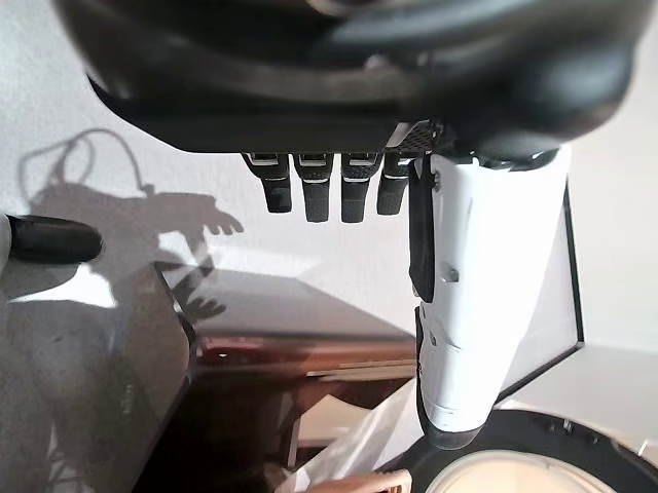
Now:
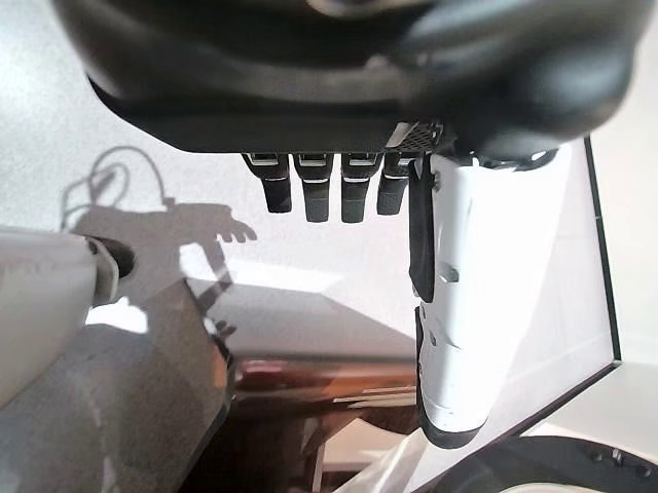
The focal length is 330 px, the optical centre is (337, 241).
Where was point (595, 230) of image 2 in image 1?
[564, 222]
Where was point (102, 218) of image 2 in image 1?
[67, 200]
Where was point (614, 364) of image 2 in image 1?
[577, 346]
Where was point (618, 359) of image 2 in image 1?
[581, 342]
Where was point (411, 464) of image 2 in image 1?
[383, 439]
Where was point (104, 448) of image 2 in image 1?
[74, 431]
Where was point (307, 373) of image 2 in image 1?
[274, 349]
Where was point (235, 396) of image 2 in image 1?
[198, 371]
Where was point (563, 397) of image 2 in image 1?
[529, 378]
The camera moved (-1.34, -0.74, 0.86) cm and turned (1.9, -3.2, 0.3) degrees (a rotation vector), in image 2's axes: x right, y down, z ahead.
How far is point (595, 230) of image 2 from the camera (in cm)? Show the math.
In image 1: (564, 222)
Lens distortion: small
With the camera's turn undone = (564, 222) rotated by (-1.9, 3.2, -0.3) degrees = (592, 231)
Disparity in x = 592 − 595 = -3 px, too small to triangulate
Depth by eye ≈ 151.1 cm
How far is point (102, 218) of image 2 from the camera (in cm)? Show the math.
In image 1: (67, 200)
Lens distortion: small
With the camera's turn undone = (67, 200) rotated by (-1.9, 3.2, -0.3) degrees = (97, 214)
Disparity in x = 97 − 102 = -5 px, too small to triangulate
Depth by eye ≈ 51.3 cm
